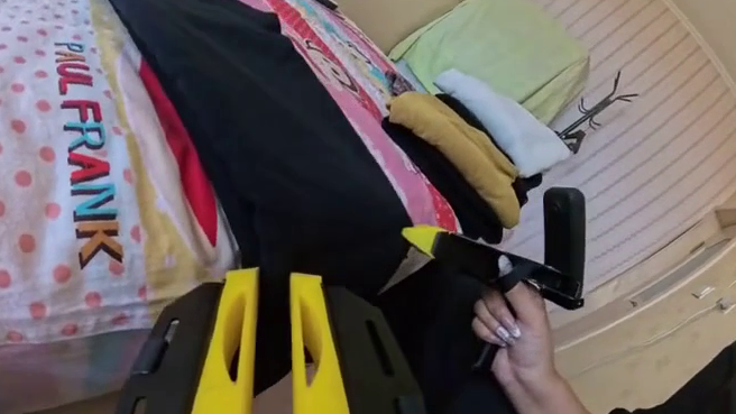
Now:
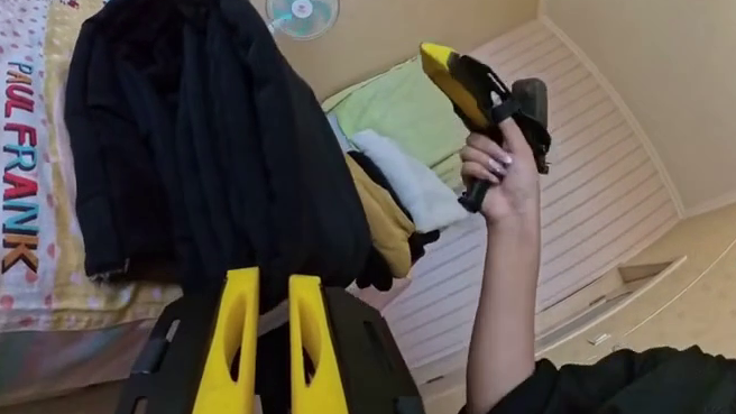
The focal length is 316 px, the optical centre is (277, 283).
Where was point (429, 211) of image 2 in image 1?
[528, 153]
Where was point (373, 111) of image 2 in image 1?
[445, 53]
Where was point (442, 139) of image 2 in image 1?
[524, 75]
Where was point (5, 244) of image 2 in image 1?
[79, 234]
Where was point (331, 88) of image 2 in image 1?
[398, 33]
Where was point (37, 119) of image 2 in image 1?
[99, 92]
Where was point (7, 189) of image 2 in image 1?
[74, 171]
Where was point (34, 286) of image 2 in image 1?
[122, 278]
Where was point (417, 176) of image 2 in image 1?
[511, 115]
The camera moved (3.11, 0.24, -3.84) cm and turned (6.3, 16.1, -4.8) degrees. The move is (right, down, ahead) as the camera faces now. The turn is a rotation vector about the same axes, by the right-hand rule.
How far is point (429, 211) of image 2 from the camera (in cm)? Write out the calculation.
Same point in image 1: (528, 153)
Lens distortion: too large to triangulate
Depth ≈ 91.4 cm
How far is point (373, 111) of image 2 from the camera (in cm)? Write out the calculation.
Same point in image 1: (445, 53)
Lens distortion: too large to triangulate
Depth ≈ 224.3 cm
